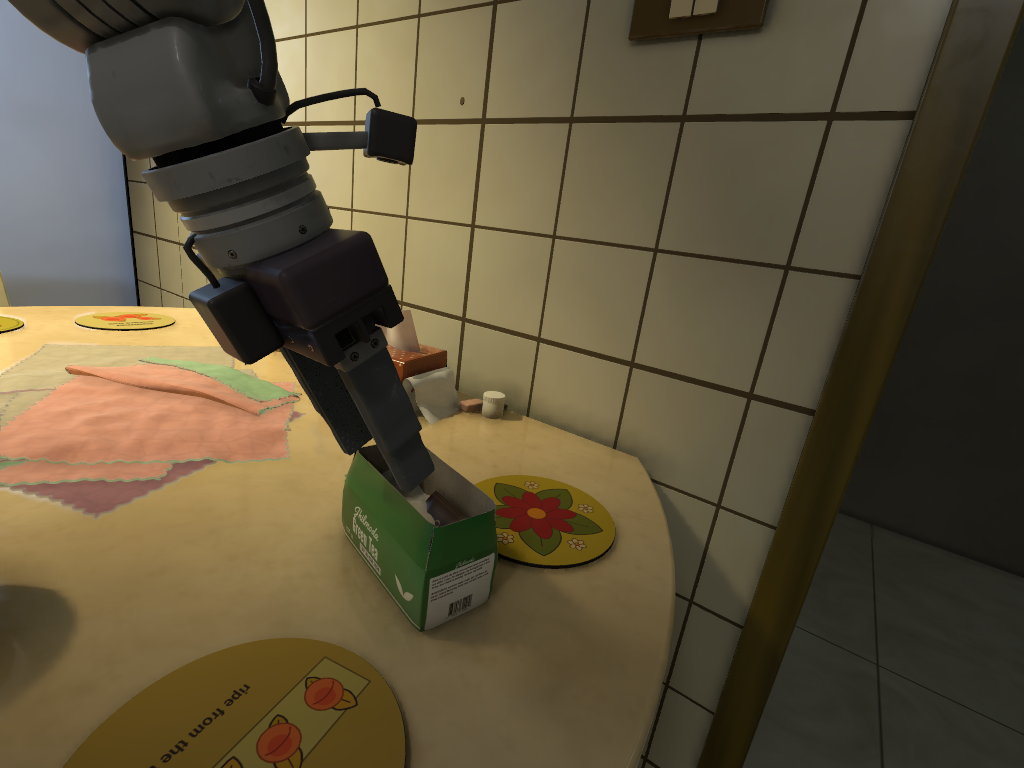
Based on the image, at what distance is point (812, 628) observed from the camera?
1.469m

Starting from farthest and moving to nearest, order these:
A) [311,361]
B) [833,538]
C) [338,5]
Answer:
1. [833,538]
2. [338,5]
3. [311,361]

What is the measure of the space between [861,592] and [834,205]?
5.615 ft

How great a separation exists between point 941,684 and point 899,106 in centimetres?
160.2

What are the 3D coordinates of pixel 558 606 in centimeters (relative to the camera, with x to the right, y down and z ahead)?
(3.6, 17.1, 37.3)

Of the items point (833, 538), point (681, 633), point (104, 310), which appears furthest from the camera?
point (833, 538)

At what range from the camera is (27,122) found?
1314mm

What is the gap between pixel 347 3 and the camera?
839mm

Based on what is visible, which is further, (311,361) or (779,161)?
(779,161)

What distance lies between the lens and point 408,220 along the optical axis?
0.845 m

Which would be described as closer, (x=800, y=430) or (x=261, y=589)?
(x=261, y=589)

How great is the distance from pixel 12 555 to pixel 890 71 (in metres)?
0.838

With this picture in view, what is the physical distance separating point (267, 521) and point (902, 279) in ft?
2.080

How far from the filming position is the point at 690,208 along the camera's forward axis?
1.902 feet

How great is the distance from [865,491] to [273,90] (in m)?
2.615

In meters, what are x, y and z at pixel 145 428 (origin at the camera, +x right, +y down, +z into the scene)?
(-0.395, 0.048, 0.524)

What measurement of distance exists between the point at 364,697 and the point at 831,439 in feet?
1.679

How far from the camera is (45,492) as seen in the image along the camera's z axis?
421 mm

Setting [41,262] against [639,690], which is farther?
[41,262]

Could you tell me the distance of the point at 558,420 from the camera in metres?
0.739

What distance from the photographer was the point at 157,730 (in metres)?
0.247

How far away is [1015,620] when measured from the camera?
163.0 centimetres

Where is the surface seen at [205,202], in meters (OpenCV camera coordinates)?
(-0.128, -0.076, 0.203)
